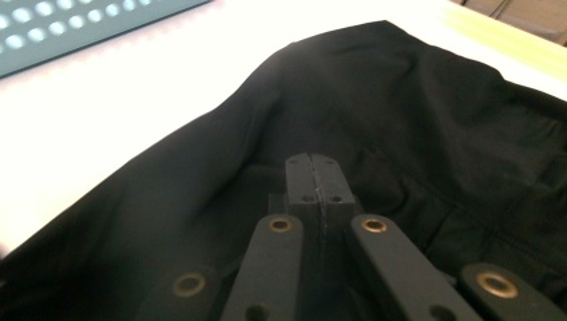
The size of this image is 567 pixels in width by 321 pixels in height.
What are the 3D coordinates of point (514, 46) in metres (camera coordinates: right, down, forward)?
(0.237, -0.117, 0.296)

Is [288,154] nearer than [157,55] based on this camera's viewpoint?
Yes

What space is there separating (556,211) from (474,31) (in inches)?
9.37

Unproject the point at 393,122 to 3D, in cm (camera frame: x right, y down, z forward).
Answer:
(7.4, -2.5, 19.5)

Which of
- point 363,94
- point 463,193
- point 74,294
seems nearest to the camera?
point 74,294

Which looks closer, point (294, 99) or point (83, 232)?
point (83, 232)

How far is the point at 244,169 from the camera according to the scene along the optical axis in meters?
0.171

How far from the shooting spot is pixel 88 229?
0.139 m

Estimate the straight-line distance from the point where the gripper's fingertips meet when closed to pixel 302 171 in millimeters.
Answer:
15

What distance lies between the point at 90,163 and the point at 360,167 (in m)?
0.171

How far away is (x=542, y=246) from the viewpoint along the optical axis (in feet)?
0.472

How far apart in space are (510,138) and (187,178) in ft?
0.680

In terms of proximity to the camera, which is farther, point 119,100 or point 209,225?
point 119,100

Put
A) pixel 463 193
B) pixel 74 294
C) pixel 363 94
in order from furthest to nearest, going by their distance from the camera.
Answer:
pixel 363 94 → pixel 463 193 → pixel 74 294

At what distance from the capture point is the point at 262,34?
0.269 meters

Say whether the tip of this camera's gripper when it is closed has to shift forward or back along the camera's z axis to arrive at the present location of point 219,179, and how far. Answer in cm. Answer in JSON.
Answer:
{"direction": "forward", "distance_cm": 5.0}

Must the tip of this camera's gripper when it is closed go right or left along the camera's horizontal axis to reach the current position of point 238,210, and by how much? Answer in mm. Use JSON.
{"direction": "left", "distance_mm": 32}

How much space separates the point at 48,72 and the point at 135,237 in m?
0.192

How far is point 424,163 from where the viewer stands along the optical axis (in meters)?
0.176

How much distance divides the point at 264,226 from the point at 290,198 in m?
0.015

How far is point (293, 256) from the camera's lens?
60 millimetres

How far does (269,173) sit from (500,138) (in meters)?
0.155

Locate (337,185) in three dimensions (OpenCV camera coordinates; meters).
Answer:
(0.017, 0.008, 0.088)

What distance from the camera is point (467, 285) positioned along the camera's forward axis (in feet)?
0.182

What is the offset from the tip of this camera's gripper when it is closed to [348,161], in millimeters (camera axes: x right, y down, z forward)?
(32, -6, 68)

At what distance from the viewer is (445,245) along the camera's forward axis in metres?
0.148

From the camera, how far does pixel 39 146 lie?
0.193m
